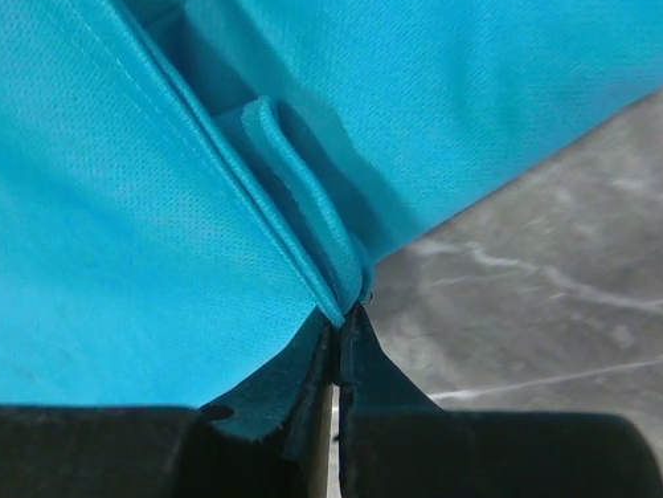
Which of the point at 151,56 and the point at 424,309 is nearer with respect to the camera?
the point at 151,56

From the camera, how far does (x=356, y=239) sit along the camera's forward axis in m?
0.134

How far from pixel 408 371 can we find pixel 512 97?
0.102m

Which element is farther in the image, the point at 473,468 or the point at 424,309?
the point at 424,309

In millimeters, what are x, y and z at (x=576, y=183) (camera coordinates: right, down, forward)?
(67, -18, 139)

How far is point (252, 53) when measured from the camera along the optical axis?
13.0 centimetres

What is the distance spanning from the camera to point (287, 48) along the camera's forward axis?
127 mm

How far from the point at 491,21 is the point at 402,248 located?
7.0 centimetres

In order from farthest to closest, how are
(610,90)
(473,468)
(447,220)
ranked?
(447,220) > (610,90) > (473,468)

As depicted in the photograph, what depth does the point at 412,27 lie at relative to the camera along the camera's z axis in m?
0.120

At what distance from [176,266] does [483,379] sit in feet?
0.356

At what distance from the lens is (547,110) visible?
0.123 meters

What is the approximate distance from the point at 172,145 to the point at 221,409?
0.083 meters

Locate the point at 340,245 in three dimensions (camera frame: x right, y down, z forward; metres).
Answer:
(0.002, -0.001, 0.131)

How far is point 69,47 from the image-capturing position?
131mm

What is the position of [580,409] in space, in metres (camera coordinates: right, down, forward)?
(0.085, 0.055, 0.173)

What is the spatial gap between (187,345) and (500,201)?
111 millimetres

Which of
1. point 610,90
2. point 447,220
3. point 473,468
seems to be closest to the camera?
point 473,468

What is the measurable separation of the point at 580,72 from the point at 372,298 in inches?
3.61

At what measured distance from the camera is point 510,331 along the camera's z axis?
0.545ft

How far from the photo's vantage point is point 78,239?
16.4 centimetres

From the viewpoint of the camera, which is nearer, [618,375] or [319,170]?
[319,170]

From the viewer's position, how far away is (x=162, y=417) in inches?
1.35
